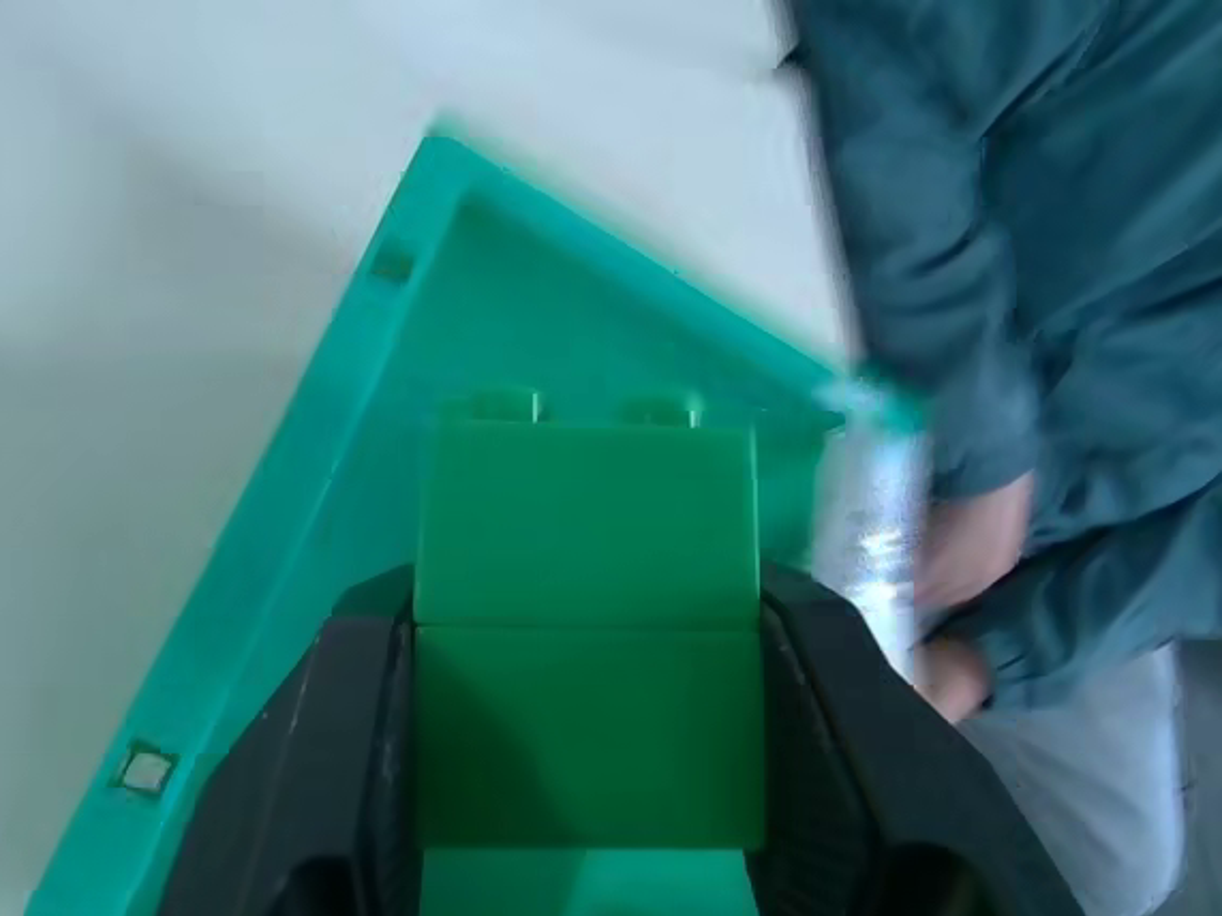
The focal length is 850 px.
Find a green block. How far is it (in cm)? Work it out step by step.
Pixel: (572, 739)
Opposite edges: (589, 845), (591, 629)
Span in pixels = sqrt((591 - 589)^2 + (845 - 629)^2) = 216 px
True span ≈ 1.9 cm
Distance = focal length * true span / span in pixels = 850 * 1.9 / 216 = 7.5 cm
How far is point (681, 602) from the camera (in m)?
0.08
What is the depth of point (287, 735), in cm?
6.3
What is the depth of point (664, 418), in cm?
8.9
